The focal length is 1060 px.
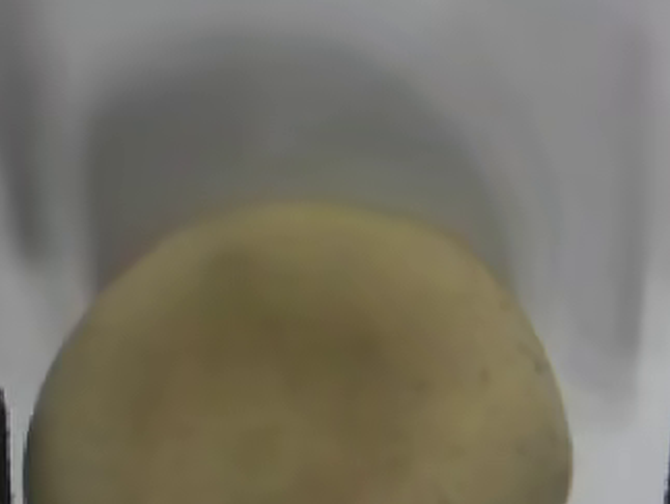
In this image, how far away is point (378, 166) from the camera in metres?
0.137

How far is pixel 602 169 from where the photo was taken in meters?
0.135

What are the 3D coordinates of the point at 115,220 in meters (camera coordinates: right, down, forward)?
(-0.029, -0.004, 0.142)

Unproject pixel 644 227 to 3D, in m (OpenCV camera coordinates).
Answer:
(0.040, -0.003, 0.136)

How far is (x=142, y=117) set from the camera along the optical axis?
138 mm

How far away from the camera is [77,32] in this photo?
136mm

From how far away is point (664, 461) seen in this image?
145 mm

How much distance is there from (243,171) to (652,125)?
0.052 m

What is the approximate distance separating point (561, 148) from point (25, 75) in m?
0.070

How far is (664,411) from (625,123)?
3.9 cm

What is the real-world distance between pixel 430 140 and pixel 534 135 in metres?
0.013

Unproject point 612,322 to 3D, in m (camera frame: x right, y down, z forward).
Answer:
(0.036, 0.009, 0.140)

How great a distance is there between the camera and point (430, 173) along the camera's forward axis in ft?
0.449

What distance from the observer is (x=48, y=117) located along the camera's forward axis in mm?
139

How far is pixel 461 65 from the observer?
13.3 centimetres

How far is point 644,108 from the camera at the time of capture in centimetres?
13.2

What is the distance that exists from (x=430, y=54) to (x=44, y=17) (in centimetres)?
5.0
